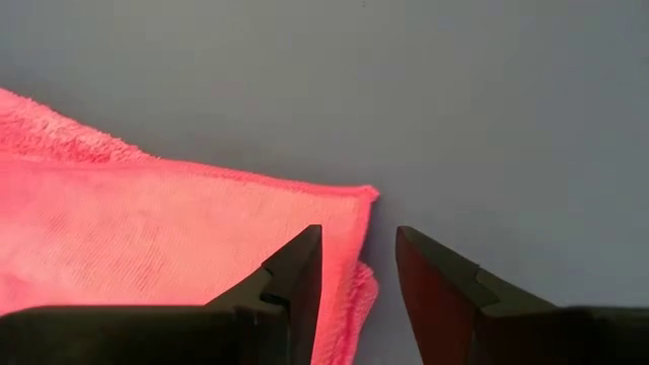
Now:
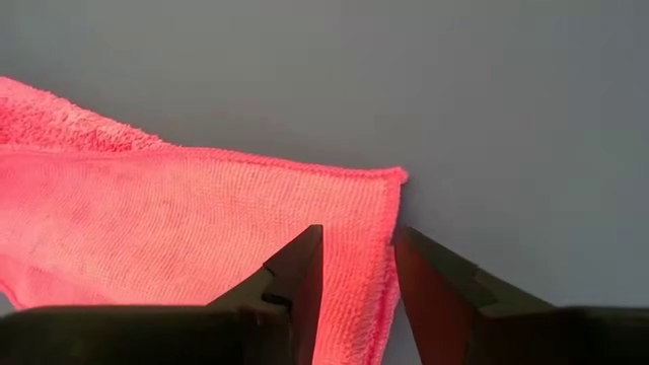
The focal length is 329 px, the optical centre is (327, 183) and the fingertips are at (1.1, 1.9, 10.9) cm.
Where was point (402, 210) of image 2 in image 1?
[371, 227]
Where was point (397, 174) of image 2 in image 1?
[367, 192]
